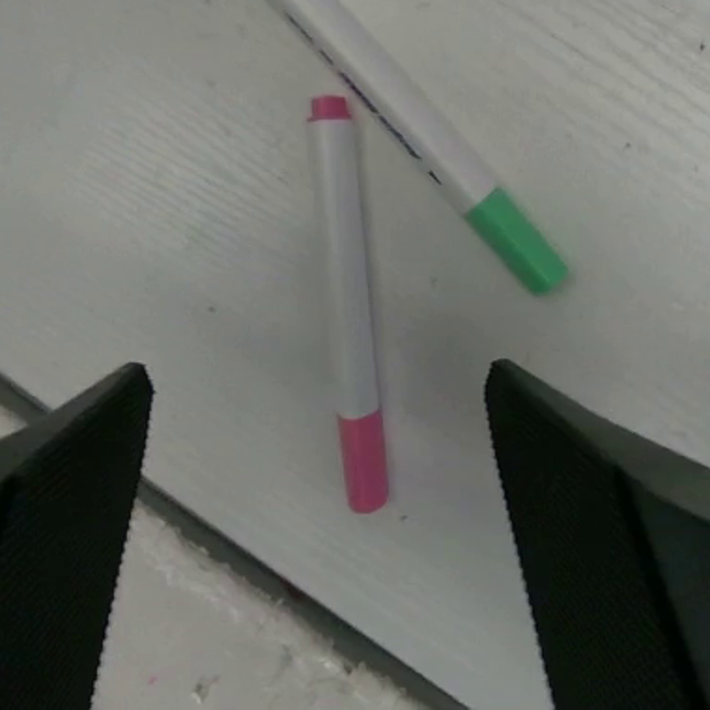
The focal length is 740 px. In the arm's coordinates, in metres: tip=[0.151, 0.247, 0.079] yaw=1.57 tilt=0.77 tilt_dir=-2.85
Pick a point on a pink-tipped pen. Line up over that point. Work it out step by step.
Pink-tipped pen: at (348, 299)
Where the gripper would land: (384, 301)
Gap right in the picture ≈ -0.010 m
Gap up in the picture ≈ 0.000 m
Picture right, in the arm's axes = (cos(yaw), sin(yaw)) = (cos(1.57), sin(1.57)) = (0.001, 1.000)
Picture up, in the arm's axes = (-sin(yaw), cos(yaw)) = (-1.000, 0.001)
Move = gap right × picture right + gap up × picture up = -0.010 × (0.001, 1.000) + 0.000 × (-1.000, 0.001) = (0.000, -0.010) m
Goal = tip + move = (0.151, 0.247) + (0.000, -0.010) = (0.151, 0.237) m
Distance to move = √(0.000² + (-0.010)²) = 0.010 m
Lined up already (within 0.02 m)? 0.010 < 0.02, so yes
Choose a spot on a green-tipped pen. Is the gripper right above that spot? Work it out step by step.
Green-tipped pen: at (404, 122)
Where the gripper would land: (384, 301)
Gap right in the picture ≈ 0.007 m
Gap up in the picture ≈ 0.051 m
Picture right, in the arm's axes = (cos(yaw), sin(yaw)) = (cos(1.57), sin(1.57)) = (0.001, 1.000)
Picture up, in the arm's axes = (-sin(yaw), cos(yaw)) = (-1.000, 0.001)
Move = gap right × picture right + gap up × picture up = 0.007 × (0.001, 1.000) + 0.051 × (-1.000, 0.001) = (-0.051, 0.007) m
Goal = tip + move = (0.151, 0.247) + (-0.051, 0.007) = (0.100, 0.254) m
Distance to move = √((-0.051)² + 0.007²) = 0.051 m
Lined up (within 0.02 m)? 0.051 ≥ 0.02, so no
